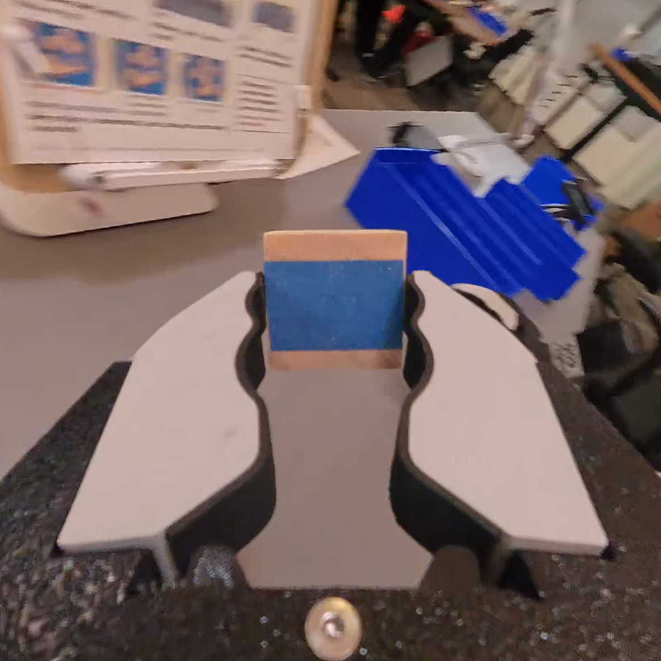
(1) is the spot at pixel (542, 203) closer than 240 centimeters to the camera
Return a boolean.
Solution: true
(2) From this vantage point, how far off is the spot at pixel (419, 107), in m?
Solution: roughly 4.027 meters
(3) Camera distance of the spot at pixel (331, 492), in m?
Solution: roughly 0.408 meters
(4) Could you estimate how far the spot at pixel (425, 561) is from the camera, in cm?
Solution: roughly 41.8 centimeters
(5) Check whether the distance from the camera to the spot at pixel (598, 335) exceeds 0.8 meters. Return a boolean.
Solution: false
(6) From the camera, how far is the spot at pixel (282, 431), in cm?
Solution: roughly 41.7 centimeters
